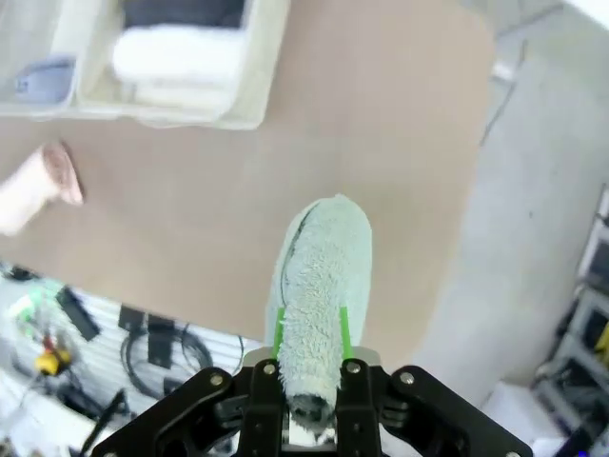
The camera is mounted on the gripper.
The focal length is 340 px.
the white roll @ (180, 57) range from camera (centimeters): 37
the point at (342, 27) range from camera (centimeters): 43
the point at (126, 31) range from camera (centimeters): 37
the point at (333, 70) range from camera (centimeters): 44
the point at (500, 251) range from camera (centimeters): 141
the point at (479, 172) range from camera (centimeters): 133
